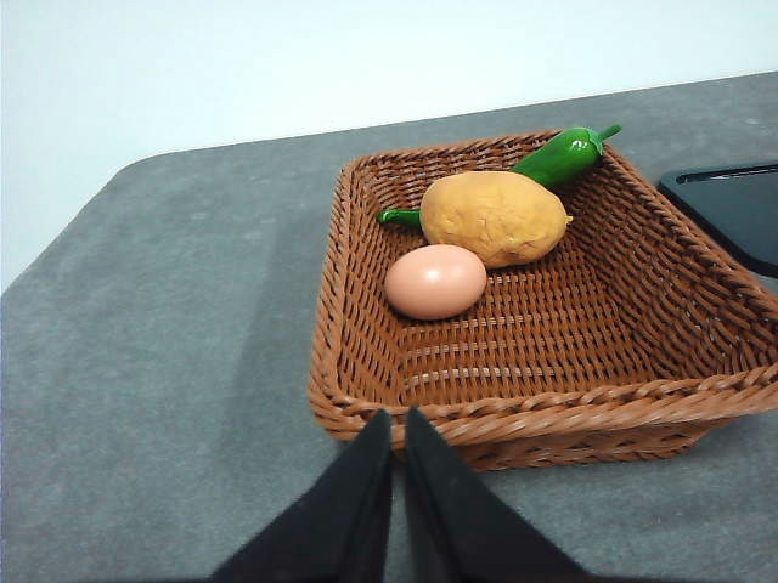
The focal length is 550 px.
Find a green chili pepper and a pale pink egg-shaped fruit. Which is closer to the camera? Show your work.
Green chili pepper: at (574, 148), depth ≈ 37.6 cm
Pale pink egg-shaped fruit: at (433, 282), depth ≈ 30.7 cm
Comparison: 30.7 < 37.6
Closer: pale pink egg-shaped fruit
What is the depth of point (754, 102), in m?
0.628
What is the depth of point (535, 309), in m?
0.330
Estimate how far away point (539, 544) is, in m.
0.073
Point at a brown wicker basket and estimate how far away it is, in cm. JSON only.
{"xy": [612, 349], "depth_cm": 29.4}
